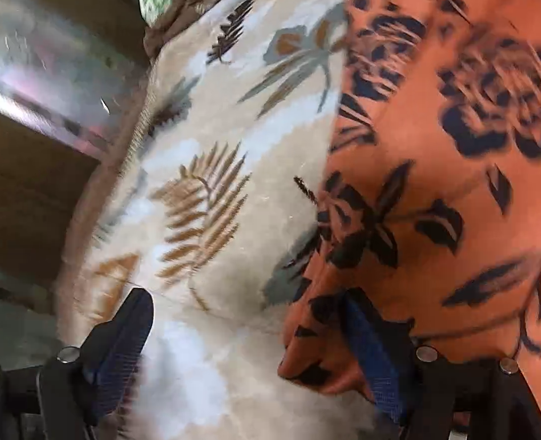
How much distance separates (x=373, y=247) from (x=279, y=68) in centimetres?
22.8

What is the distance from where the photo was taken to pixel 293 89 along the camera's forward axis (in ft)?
0.85

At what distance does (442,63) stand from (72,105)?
0.95 metres

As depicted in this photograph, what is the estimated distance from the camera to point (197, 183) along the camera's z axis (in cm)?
29.9

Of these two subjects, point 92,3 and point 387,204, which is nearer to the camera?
point 387,204

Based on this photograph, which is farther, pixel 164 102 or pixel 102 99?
pixel 102 99

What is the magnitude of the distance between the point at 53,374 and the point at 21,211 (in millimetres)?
884

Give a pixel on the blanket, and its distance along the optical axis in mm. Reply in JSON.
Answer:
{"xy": [217, 175], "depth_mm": 282}

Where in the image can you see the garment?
[490,155]

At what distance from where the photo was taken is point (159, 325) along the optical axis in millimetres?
244

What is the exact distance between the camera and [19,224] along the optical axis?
664mm

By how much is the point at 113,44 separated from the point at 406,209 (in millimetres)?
1041

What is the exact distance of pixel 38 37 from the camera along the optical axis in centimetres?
61.0

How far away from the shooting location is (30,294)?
765 millimetres

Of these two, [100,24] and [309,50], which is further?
[100,24]

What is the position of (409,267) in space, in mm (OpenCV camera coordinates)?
(62, 21, 127)

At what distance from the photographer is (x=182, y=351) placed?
20.9 centimetres

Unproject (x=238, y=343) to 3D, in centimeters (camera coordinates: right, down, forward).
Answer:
(-2.0, 8.0, 18.8)

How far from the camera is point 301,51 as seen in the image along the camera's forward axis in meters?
0.27
